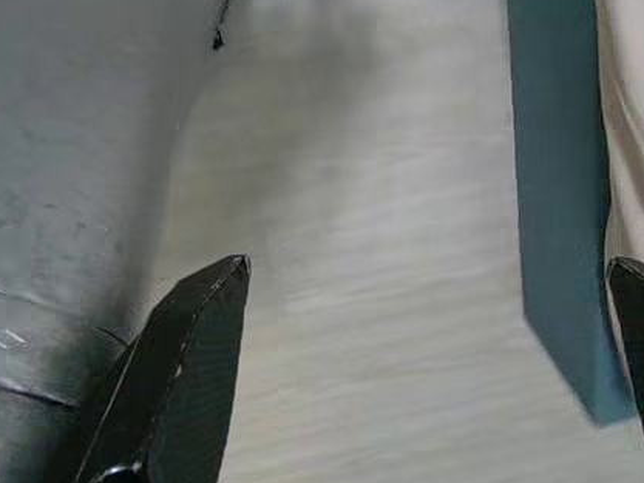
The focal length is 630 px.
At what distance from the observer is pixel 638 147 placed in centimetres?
29.9

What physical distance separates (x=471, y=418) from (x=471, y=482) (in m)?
0.110

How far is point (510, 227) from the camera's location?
2.240 feet

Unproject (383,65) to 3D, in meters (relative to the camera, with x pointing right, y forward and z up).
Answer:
(0.060, 0.590, 0.170)

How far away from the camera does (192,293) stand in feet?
0.293

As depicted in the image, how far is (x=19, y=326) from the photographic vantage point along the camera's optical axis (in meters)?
0.088

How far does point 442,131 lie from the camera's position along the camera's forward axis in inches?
24.61

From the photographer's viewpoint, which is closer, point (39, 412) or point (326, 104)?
point (39, 412)

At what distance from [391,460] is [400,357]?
0.172 m

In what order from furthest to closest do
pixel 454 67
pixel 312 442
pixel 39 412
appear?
pixel 312 442 > pixel 454 67 > pixel 39 412

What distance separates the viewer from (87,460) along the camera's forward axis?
0.227 ft

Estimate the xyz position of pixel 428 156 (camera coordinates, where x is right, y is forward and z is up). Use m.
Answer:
(0.111, 0.637, 0.088)

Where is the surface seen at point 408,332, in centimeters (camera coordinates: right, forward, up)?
(10.5, 75.1, -10.8)

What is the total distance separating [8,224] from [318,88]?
1.718 feet

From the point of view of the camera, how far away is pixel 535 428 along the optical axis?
0.840 m

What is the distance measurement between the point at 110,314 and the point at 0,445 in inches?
0.98

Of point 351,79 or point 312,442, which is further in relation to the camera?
point 312,442

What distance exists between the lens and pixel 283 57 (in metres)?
0.584

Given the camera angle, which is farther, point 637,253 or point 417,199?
point 417,199

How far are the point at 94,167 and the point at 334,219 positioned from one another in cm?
55.9

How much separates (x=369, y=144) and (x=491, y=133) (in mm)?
127

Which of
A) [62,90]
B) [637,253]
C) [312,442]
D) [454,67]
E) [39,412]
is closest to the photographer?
[39,412]

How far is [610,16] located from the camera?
0.936ft
